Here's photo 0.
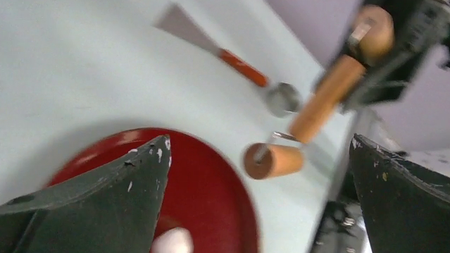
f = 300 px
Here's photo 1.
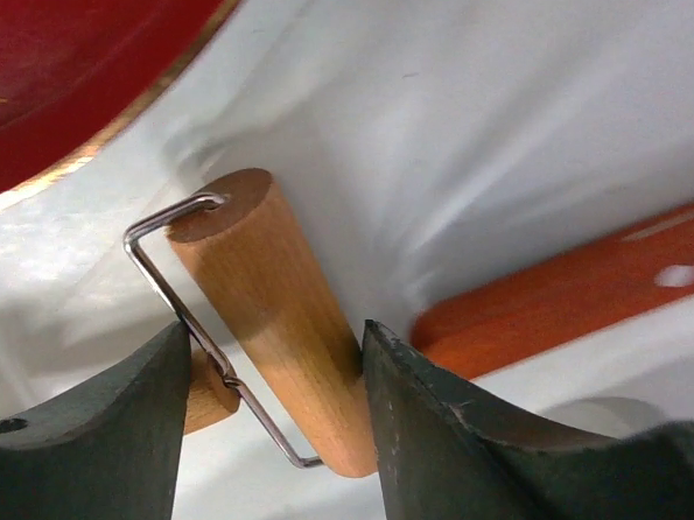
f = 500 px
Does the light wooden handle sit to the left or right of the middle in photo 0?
Right
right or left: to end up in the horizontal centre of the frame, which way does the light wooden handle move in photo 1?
Right
